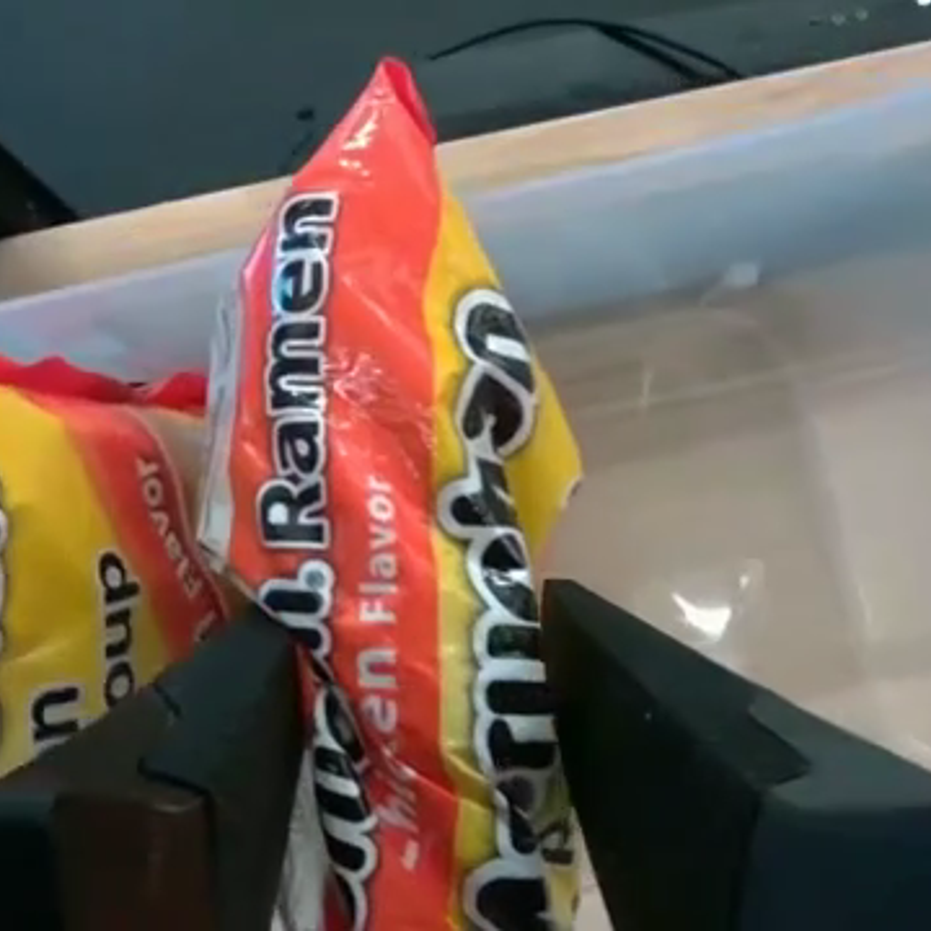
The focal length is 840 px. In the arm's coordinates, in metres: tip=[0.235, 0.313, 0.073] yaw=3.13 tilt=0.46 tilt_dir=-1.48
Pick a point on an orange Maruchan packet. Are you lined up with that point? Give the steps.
Orange Maruchan packet: pixel (394, 492)
Spot straight below the gripper: (437, 619)
Offset right in the picture ≈ -0.005 m
Offset up in the picture ≈ 0.015 m
Picture right, in the arm's axes = (cos(yaw), sin(yaw)) = (cos(3.13), sin(3.13)) = (-1.000, 0.012)
Picture up, in the arm's axes = (-sin(yaw), cos(yaw)) = (-0.012, -1.000)
Move = offset right * picture right + offset up * picture up = -0.005 * (-1.000, 0.012) + 0.015 * (-0.012, -1.000) = (0.005, -0.015) m
Target = tip + move = (0.235, 0.313) + (0.005, -0.015) = (0.240, 0.298) m
Length of the move = sqrt(0.005^2 + (-0.015)^2) = 0.016 m
Lined up (within 0.02 m)? 0.016 < 0.02, so yes
